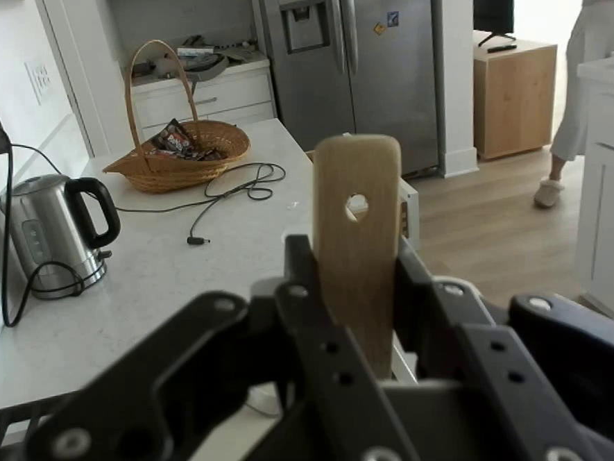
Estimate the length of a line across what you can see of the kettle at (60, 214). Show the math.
Actual size: about 20.1 cm
Opposite edges: (47, 175), (85, 287)
Size in pixels = sqrt((85 - 47)^2 + (287 - 175)^2) = 118 px
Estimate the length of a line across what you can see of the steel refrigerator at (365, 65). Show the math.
Actual size: about 90.4 cm
Opposite edges: (273, 69), (434, 63)
Size in pixels = sqrt((434 - 273)^2 + (69 - 63)^2) = 161 px
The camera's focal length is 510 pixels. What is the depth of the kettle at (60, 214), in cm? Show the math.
Distance from the camera = focal length * actual size / size in pixels = 510 * 20.1 / 118 = 86.9 cm
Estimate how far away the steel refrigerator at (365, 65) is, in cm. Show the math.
Distance from the camera = focal length * actual size / size in pixels = 510 * 90.4 / 161 = 286.4 cm
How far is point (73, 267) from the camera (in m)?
0.861
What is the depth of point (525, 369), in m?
0.092
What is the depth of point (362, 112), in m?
2.888
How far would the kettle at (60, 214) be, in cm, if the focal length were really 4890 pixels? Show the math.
Distance from the camera = focal length * actual size / size in pixels = 4890 * 20.1 / 118 = 833.0 cm
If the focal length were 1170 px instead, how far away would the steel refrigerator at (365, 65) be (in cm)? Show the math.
Distance from the camera = focal length * actual size / size in pixels = 1170 * 90.4 / 161 = 656.9 cm
